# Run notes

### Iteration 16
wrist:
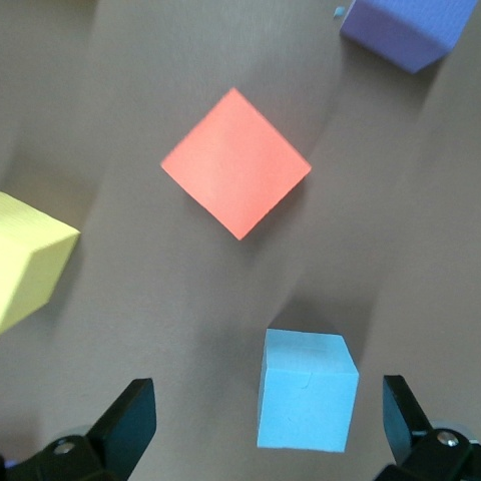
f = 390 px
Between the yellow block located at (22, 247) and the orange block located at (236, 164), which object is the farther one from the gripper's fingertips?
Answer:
yellow block
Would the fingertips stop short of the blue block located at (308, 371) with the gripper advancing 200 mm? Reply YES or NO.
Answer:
NO.
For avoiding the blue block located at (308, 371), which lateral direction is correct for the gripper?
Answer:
left
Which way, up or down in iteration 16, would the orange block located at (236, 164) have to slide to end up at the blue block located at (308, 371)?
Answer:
down

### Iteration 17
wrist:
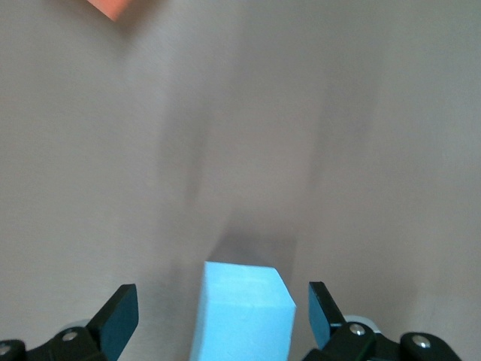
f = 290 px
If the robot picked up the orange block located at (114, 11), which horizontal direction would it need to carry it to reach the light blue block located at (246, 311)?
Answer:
right
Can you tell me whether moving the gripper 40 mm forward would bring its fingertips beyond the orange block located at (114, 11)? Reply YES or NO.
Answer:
NO.
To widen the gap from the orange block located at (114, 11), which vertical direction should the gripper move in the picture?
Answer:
down
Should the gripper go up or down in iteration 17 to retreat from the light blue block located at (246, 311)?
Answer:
up
